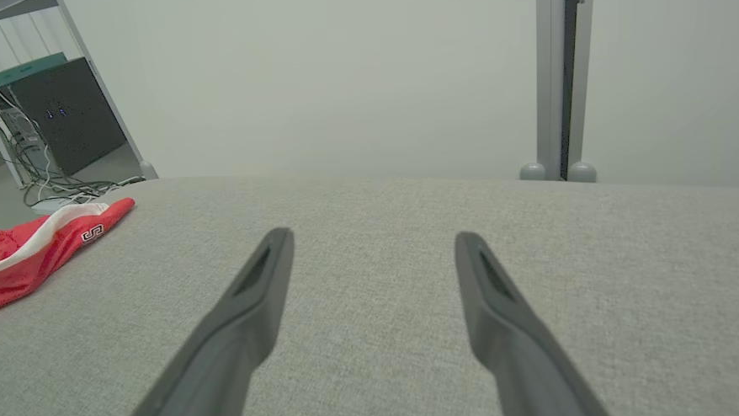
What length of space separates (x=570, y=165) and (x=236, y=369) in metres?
0.667

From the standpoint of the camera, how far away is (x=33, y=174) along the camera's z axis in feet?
6.750

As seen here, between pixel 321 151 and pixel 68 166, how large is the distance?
1747mm

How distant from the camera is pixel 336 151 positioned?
82.3 centimetres

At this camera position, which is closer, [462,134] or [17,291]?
[17,291]

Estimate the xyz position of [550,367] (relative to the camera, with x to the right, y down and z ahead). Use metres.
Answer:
(0.031, 0.027, 0.068)

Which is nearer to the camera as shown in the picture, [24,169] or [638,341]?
[638,341]

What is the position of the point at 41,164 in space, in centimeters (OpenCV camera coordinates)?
(-158.3, -21.0, 198.2)

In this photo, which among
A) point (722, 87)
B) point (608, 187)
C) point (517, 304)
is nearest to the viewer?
point (517, 304)

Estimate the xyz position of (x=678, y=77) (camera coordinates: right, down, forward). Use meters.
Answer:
(0.399, -0.170, 0.517)

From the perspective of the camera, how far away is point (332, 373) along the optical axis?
0.736ft

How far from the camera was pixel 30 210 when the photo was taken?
1.763 meters

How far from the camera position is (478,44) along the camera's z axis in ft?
1.982

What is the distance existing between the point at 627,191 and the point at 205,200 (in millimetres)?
438

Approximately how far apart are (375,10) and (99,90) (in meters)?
2.013

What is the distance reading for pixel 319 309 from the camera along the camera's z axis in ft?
0.887

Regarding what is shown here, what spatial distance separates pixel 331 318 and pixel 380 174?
1.855 ft

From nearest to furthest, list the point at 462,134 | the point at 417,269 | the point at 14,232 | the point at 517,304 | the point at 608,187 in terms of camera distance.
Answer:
the point at 517,304, the point at 417,269, the point at 608,187, the point at 14,232, the point at 462,134

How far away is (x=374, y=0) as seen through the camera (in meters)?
0.637

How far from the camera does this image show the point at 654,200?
0.316 m

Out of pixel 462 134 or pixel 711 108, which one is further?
pixel 462 134

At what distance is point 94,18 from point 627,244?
1.111 m

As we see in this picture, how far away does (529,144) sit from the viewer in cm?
64.8
